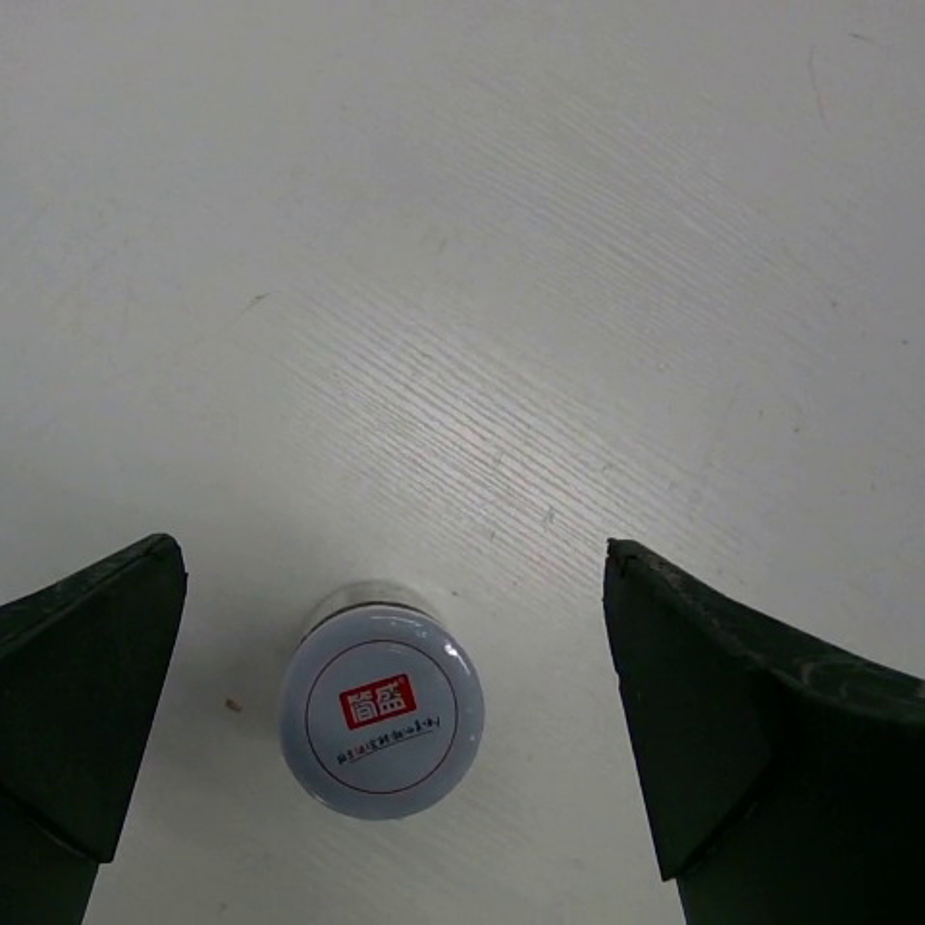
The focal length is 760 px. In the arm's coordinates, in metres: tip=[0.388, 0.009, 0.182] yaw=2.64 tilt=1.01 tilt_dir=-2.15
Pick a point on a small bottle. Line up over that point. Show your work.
Small bottle: at (382, 694)
Where the gripper would land: (355, 556)
Error right in the picture ≈ 0.004 m
Error up in the picture ≈ -0.040 m
Picture right, in the arm's axes = (cos(yaw), sin(yaw)) = (cos(2.64), sin(2.64)) = (-0.877, 0.481)
Picture up, in the arm's axes = (-sin(yaw), cos(yaw)) = (-0.481, -0.877)
Move = error right · picture right + error up · picture up = 0.004 · (-0.877, 0.481) + (-0.040) · (-0.481, -0.877) = (0.016, 0.037) m
New position = tip + move = (0.388, 0.009) + (0.016, 0.037) = (0.404, 0.046) m
Length of the move = √(0.016² + 0.037²) = 0.040 m
Lined up before moving (within 0.02 m)? 0.040 ≥ 0.02, so no
